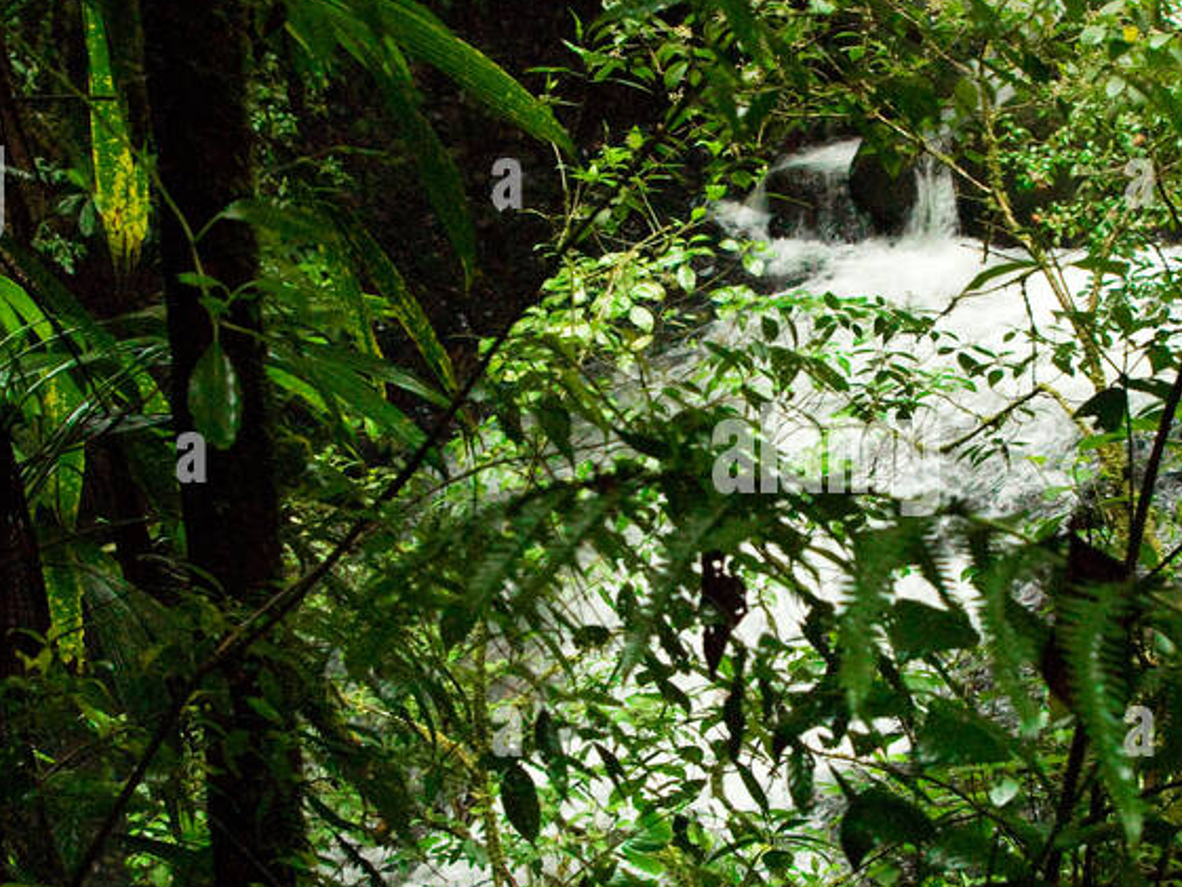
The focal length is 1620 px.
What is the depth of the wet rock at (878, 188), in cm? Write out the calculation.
Endpoints: (882, 150), (882, 235)
Physical size ~ 33.5 cm
Size in the image = 235 - 150 = 85 px
Distance = focal length * physical size / size in the image = 1620 * 33.5 / 85 = 638.5 cm
